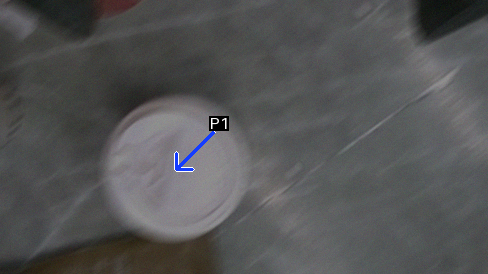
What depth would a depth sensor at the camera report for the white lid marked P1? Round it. 34 centimeters
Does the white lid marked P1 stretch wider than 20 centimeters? no
